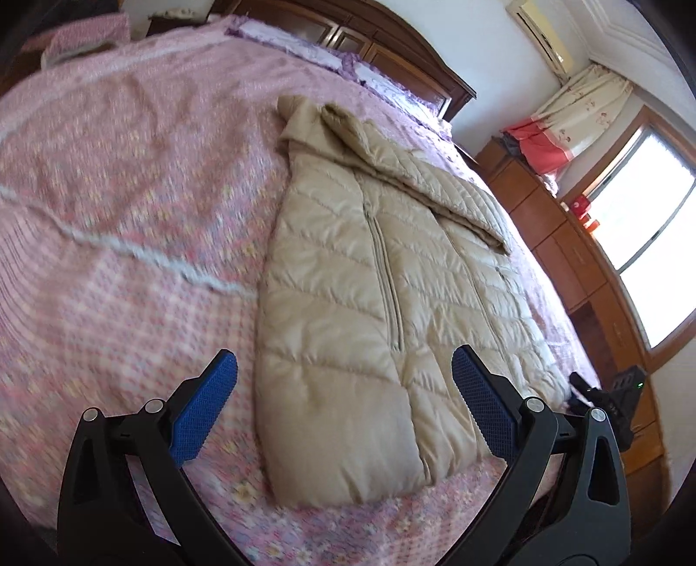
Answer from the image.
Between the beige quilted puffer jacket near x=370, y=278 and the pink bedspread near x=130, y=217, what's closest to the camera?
the pink bedspread
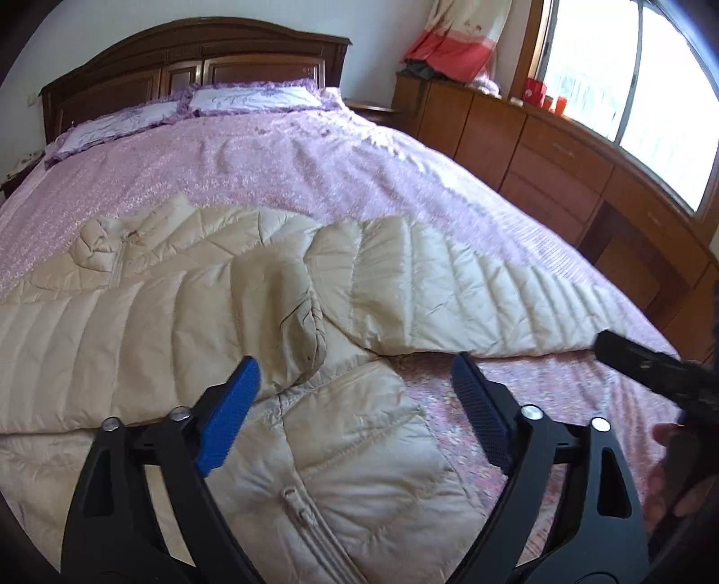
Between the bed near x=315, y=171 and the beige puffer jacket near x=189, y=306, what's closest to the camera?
the beige puffer jacket
